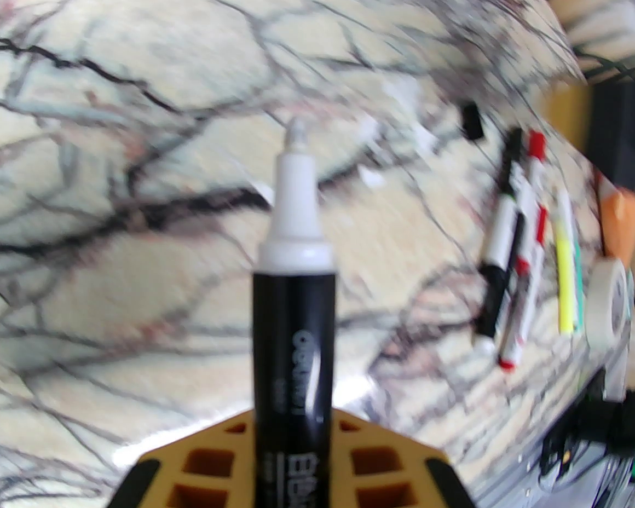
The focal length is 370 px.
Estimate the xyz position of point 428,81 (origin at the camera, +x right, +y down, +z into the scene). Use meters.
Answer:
(0.083, -0.124, 0.236)

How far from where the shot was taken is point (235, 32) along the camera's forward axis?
17.3cm

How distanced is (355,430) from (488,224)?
0.220 m

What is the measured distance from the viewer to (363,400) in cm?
19.4

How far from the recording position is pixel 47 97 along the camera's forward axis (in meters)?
0.127

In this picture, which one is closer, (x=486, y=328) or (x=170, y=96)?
(x=170, y=96)

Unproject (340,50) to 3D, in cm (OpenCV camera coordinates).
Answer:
(1.6, -12.7, 20.3)

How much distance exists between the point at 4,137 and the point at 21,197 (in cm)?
3.5

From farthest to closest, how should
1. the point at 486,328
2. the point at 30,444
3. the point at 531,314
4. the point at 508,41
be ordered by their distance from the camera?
the point at 508,41
the point at 531,314
the point at 486,328
the point at 30,444

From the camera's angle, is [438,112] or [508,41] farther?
[508,41]

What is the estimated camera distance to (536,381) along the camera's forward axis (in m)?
0.281

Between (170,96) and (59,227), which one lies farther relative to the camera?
(170,96)

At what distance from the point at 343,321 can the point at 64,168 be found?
0.522 ft

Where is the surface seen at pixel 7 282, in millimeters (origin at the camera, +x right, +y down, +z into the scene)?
(-138, 14, 117)

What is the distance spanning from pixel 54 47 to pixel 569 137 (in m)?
0.266

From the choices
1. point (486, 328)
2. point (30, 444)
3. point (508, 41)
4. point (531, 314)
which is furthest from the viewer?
point (508, 41)

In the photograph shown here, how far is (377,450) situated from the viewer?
0.231 ft

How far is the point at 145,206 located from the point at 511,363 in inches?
10.42

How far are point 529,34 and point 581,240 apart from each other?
0.897 feet

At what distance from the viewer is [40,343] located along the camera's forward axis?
4.85 inches

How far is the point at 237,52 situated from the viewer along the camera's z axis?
17.3 cm

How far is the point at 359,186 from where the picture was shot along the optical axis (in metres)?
0.200

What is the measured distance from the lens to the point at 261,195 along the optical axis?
0.175 metres
